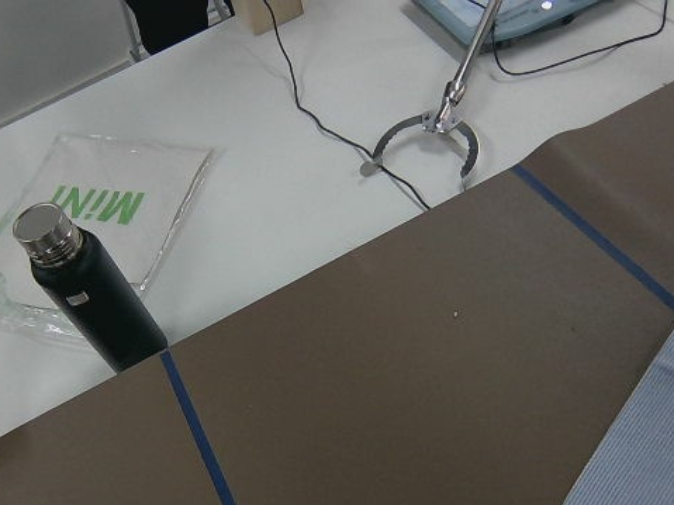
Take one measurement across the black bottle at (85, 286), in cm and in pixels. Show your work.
Physical size ≈ 6.5 cm
Opposite edges: (60, 305), (115, 264)
Apparent size = √((115 - 60)² + (305 - 264)²) = 69 px
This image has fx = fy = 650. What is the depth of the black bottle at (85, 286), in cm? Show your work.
Distance = focal length · physical size / apparent size = 650 · 6.5 / 69 = 61.2 cm
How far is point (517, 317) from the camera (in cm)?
57.1
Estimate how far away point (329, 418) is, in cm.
55.5
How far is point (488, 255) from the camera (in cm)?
61.4
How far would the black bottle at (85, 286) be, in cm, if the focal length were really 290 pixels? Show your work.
Distance = focal length · physical size / apparent size = 290 · 6.5 / 69 = 27.3 cm
